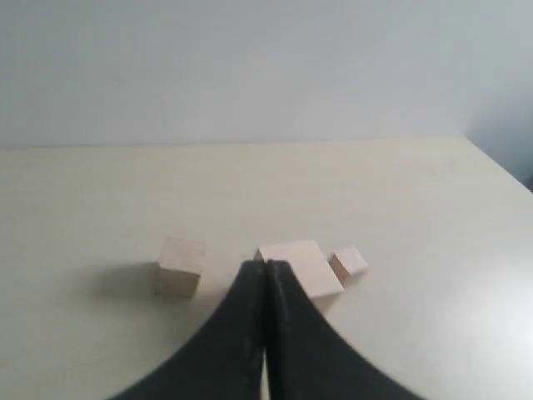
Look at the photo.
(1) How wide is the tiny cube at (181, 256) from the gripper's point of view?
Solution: 4.8 cm.
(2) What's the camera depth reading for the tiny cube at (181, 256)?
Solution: 48.2 cm.
